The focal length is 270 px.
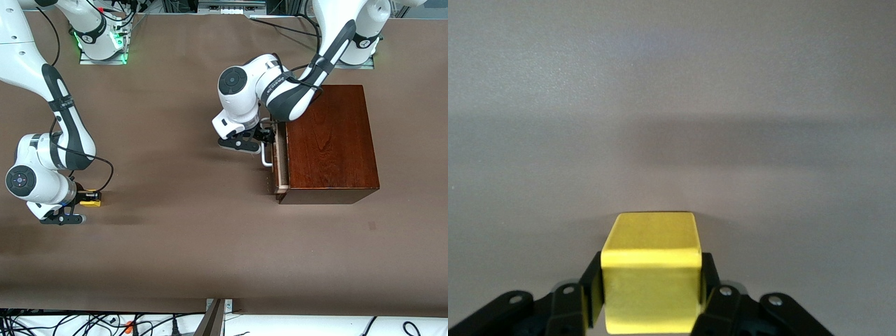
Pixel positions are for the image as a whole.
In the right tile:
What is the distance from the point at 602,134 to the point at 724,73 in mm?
82

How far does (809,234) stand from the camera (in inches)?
7.22

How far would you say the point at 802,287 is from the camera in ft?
0.63

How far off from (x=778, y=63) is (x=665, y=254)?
0.12m

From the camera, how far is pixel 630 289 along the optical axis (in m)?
0.14

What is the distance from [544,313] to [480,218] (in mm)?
110

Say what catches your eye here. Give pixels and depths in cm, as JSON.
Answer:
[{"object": "block", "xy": [651, 280], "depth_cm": 13.4}]

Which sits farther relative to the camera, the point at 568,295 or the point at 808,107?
the point at 808,107

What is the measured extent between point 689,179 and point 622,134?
50 millimetres

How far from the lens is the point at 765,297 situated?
0.11m

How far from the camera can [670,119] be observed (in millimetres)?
164

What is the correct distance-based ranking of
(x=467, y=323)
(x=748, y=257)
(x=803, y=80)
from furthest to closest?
(x=748, y=257)
(x=803, y=80)
(x=467, y=323)

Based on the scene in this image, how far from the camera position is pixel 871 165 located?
0.17 m

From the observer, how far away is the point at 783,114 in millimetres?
165

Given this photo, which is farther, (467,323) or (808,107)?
(808,107)

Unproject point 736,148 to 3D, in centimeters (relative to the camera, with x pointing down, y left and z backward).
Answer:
(-1.3, -3.9, -16.9)

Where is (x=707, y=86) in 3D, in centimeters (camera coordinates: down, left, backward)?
(-4.9, -2.0, -16.0)

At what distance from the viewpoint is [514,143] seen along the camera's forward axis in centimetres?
16.7
